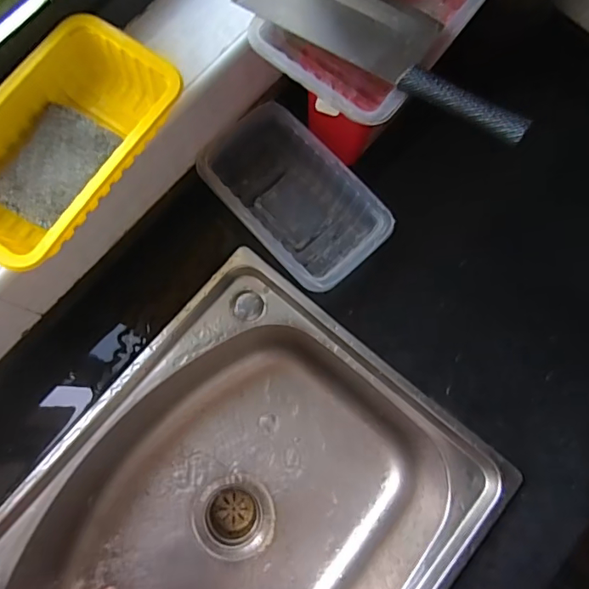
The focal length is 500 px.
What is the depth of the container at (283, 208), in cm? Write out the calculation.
Opposite edges: (230, 127), (359, 266)
Physical size ≈ 22.7 cm
Size in pixels = √((359 − 230)² + (266 − 127)²) = 190 px
Distance = focal length × physical size / size in pixels = 500 × 22.7 / 190 = 59.7 cm
